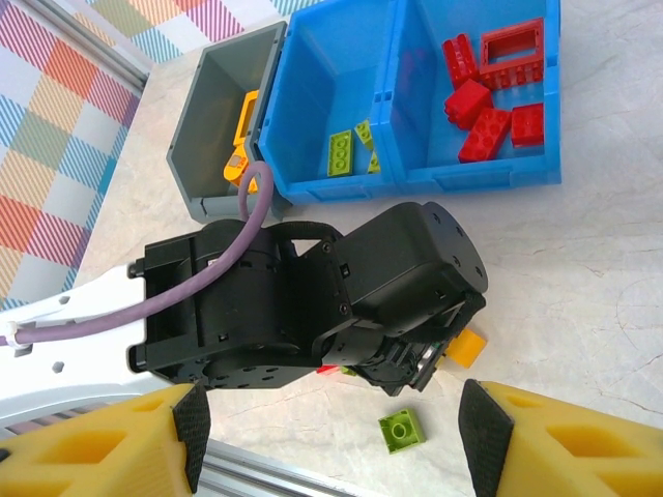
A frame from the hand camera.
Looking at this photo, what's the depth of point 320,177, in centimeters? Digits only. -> 54.9
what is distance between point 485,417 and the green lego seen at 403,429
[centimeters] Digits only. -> 32.7
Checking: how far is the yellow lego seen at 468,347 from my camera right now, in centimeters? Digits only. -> 37.4
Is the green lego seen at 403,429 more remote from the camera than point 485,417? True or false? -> true
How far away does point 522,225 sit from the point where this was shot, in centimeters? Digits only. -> 40.2
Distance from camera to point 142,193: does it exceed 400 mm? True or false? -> true
